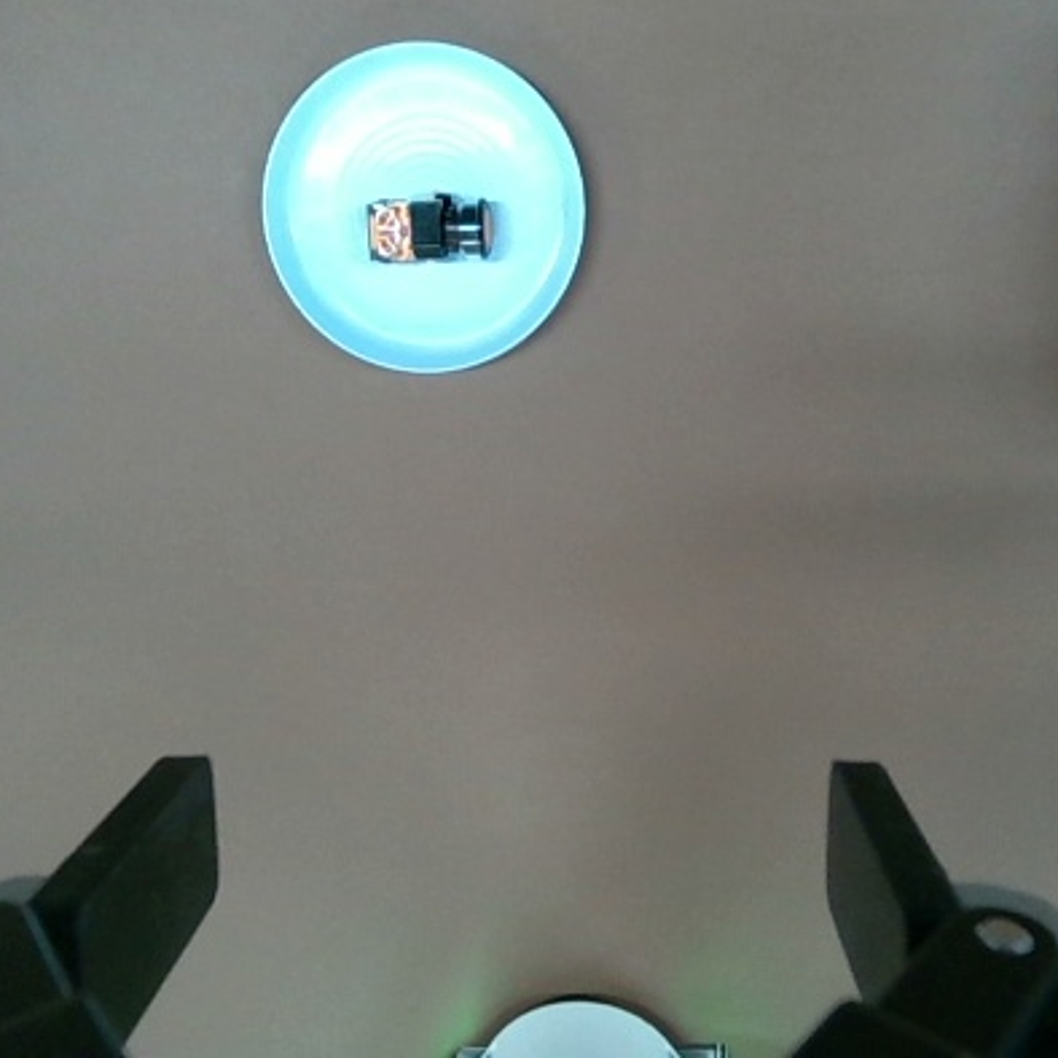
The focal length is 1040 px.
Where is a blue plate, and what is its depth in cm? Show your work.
Location: (409, 119)
Opposite edges: (424, 44), (424, 371)
Size in the image = 371 - 44 = 327 px
Real size ≈ 18.5 cm
Depth = focal length · real size / size in the image = 1040 · 18.5 / 327 = 58.8 cm
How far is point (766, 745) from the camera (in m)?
0.67
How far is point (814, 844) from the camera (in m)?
0.68
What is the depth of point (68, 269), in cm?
62.3
